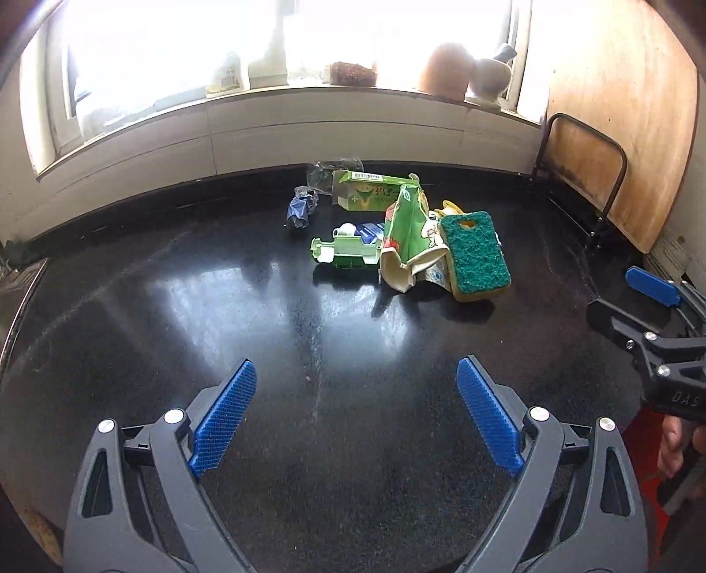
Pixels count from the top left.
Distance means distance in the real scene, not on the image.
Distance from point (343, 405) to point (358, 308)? About 100 mm.
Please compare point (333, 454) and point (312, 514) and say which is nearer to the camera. Point (312, 514).
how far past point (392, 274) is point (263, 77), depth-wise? About 75 mm.
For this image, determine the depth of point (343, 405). About 198 mm.
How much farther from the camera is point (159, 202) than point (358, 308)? About 108 mm.
